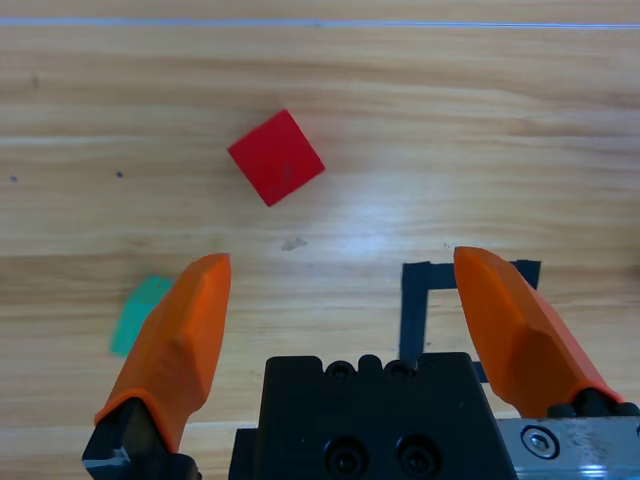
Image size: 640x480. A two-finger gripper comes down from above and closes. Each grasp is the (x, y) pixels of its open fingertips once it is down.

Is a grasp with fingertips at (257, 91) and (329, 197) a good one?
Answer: Yes

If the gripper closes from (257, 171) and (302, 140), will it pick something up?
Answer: No

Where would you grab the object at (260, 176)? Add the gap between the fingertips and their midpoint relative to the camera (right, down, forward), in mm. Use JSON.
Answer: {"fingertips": [[238, 184], [321, 126]], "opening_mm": 63, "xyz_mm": [-25, -54, 246]}

